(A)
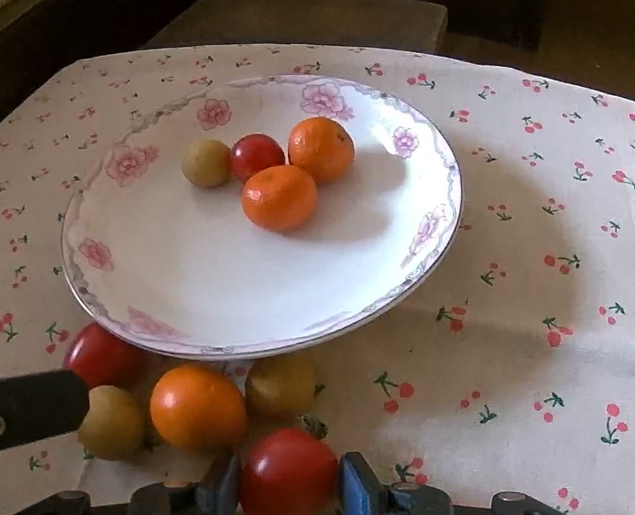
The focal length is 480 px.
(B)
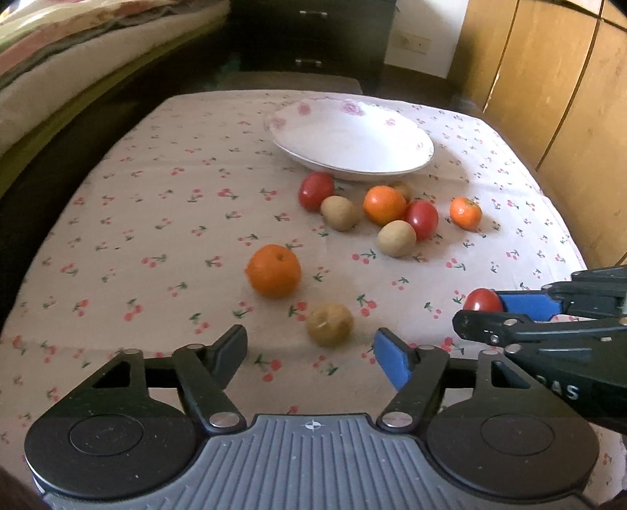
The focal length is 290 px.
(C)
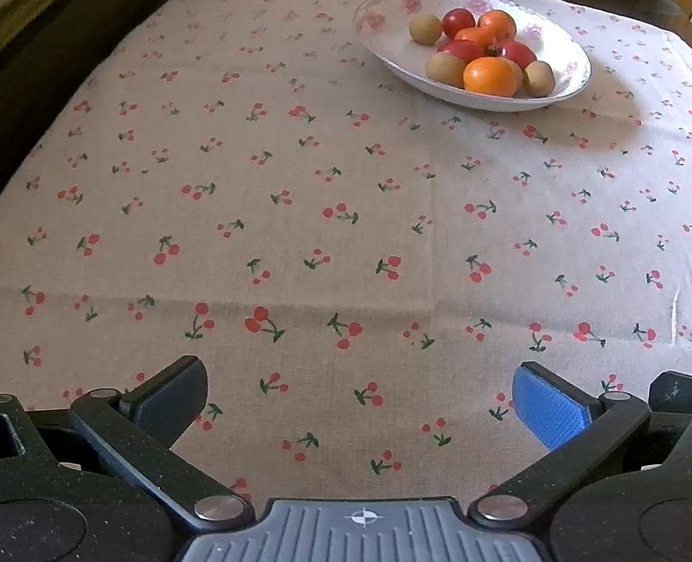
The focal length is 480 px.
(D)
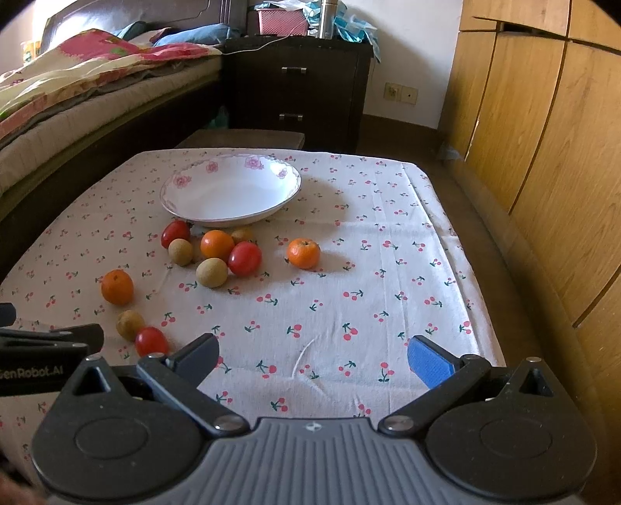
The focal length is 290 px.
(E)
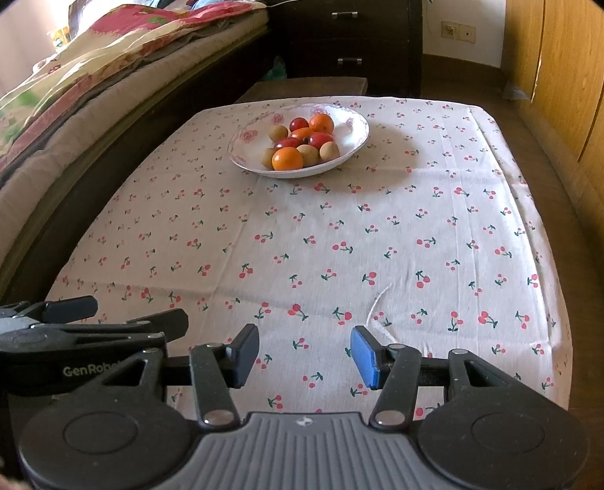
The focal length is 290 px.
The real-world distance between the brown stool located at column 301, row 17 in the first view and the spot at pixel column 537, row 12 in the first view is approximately 0.642 metres.
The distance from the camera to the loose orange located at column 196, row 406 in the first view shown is 0.154 metres.
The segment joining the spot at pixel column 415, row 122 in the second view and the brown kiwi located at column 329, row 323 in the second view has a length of 0.377 metres.
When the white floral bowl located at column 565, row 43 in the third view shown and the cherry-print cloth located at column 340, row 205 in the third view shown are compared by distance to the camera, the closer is the cherry-print cloth.
